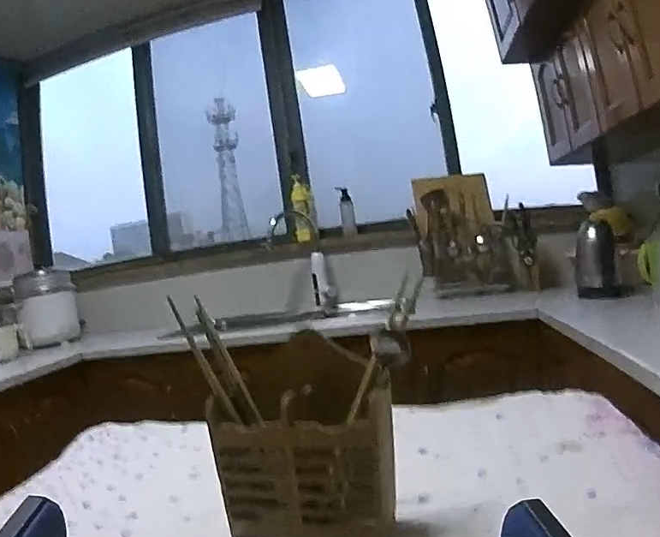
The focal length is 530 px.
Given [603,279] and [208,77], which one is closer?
[603,279]

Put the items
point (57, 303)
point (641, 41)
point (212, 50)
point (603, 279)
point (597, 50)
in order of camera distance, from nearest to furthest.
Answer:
point (641, 41) < point (597, 50) < point (603, 279) < point (57, 303) < point (212, 50)

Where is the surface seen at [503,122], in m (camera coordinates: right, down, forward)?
(0.737, -0.629, 2.101)

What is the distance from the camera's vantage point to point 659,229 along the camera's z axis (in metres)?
1.592

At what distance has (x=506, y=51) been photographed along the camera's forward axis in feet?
6.078

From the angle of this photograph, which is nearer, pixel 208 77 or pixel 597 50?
pixel 597 50

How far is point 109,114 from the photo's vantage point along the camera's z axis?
7.697 feet

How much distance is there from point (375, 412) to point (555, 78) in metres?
1.712

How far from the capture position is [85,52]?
2.298 m

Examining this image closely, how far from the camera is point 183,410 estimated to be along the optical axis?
154.1cm

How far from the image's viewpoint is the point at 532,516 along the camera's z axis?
9.1cm

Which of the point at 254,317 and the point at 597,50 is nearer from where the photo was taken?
the point at 597,50

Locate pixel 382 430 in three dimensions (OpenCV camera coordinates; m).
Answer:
(0.043, 0.127, 0.405)

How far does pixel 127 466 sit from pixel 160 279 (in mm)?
1599

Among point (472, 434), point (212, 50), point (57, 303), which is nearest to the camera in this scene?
point (472, 434)

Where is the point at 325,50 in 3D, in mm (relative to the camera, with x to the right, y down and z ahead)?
(-2, -973, 2208)

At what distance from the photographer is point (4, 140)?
218.8 cm

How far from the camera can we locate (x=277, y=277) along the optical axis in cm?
207.0

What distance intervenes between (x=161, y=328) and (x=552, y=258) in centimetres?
158.0

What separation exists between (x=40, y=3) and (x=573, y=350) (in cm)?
236.6

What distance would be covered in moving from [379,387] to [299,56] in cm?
208.0

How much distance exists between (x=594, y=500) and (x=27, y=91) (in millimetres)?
2886

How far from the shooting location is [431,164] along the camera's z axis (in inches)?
85.01
